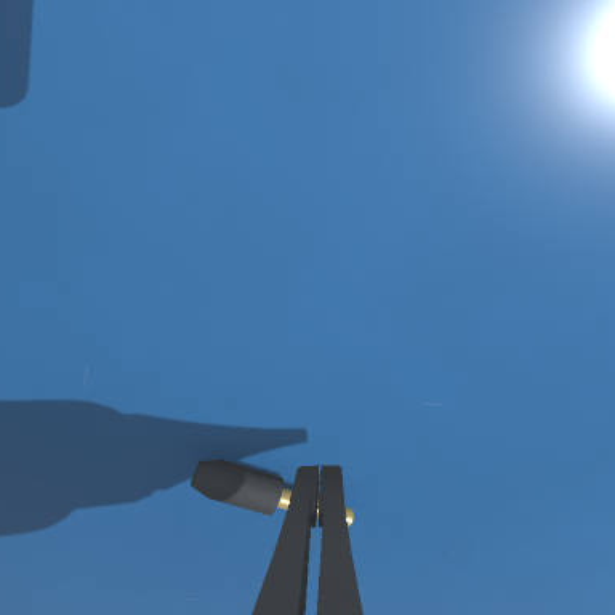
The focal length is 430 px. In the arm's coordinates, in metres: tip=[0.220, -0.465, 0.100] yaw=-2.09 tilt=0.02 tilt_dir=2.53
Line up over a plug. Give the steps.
Plug: pixel (244, 487)
Spot straight below the gripper: (323, 431)
Error right in the picture ~ -0.027 m
Error up in the picture ~ -0.014 m
Picture right, in the arm's axes = (cos(yaw), sin(yaw)) = (cos(-2.09), sin(-2.09)) = (-0.496, -0.868)
Picture up, in the arm's axes = (-sin(yaw), cos(yaw)) = (0.868, -0.496)
Move = error right * picture right + error up * picture up = -0.027 * (-0.496, -0.868) + (-0.014) * (0.868, -0.496) = (0.001, 0.030) m
Goal = tip + move = (0.220, -0.465) + (0.001, 0.030) = (0.221, -0.435) m
Distance to move = sqrt(0.001**2 + 0.030**2) = 0.030 m
Lined up to begin with (within 0.02 m)? 0.030 >= 0.02, so no
